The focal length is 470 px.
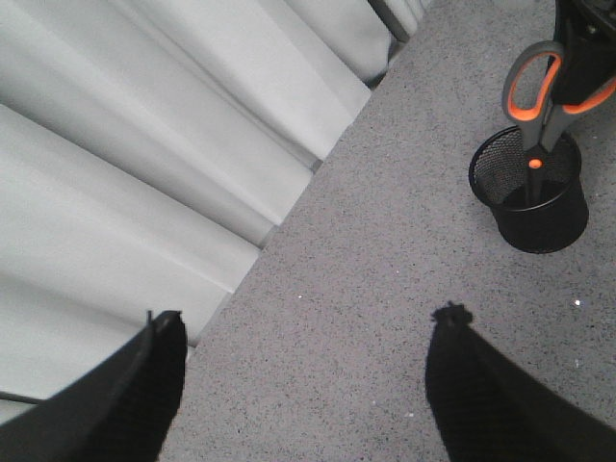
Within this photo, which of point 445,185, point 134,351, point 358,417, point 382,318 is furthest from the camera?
point 445,185

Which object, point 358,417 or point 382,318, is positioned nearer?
point 358,417

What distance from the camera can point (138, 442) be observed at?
0.09 m

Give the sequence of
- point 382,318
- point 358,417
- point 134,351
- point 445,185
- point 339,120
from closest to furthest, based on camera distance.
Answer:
point 134,351
point 358,417
point 382,318
point 445,185
point 339,120

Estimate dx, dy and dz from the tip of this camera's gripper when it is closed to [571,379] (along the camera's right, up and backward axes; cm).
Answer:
(22.0, -10.8, -28.5)

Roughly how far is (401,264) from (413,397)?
14.1 centimetres

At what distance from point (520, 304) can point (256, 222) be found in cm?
35.0

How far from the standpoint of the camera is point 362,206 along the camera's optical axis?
0.60 metres

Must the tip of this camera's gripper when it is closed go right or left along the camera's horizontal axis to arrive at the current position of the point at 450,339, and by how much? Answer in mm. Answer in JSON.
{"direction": "right", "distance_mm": 30}

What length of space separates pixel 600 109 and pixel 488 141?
0.525 feet

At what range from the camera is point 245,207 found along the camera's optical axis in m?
0.63

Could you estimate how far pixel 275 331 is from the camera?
0.58 m

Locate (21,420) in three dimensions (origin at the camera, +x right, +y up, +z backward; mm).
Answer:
(-41, -30, -68)

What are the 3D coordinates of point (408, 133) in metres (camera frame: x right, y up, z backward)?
(0.131, 0.103, -0.622)

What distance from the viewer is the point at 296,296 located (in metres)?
0.59

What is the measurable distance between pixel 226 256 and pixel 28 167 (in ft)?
0.84

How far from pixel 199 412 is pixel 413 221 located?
34.7cm

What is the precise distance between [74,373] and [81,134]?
263 mm

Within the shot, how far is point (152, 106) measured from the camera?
483 millimetres

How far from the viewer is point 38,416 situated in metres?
0.07

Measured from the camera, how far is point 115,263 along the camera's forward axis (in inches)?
21.42

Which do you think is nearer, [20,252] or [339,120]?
[20,252]

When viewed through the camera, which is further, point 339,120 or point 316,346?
point 339,120

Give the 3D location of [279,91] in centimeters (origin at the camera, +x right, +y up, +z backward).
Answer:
(-3.6, 15.0, -59.3)

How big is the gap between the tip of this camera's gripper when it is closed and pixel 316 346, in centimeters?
44.3

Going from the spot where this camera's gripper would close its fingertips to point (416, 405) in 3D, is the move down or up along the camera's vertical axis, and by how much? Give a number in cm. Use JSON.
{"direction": "down", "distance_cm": 15.2}

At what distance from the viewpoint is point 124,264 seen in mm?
550
